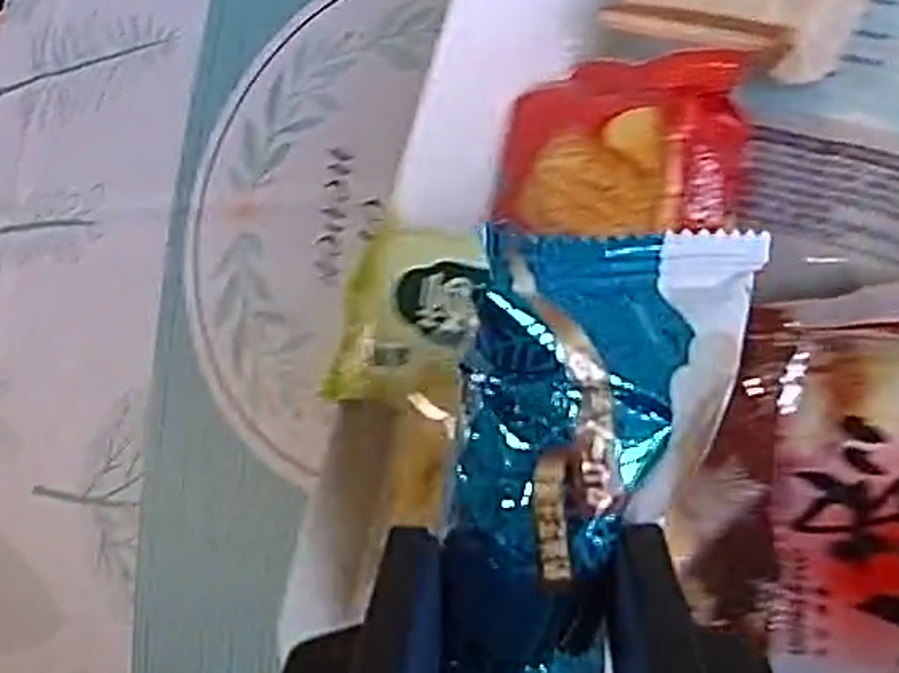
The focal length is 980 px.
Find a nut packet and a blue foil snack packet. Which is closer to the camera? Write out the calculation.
Nut packet: at (611, 146), depth: about 23.9 cm
Blue foil snack packet: at (601, 356), depth: about 12.7 cm
Compare the depths: 12.7 < 23.9
Closer: blue foil snack packet
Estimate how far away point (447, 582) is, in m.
0.121
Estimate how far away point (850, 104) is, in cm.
24.3
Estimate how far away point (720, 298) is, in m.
0.138
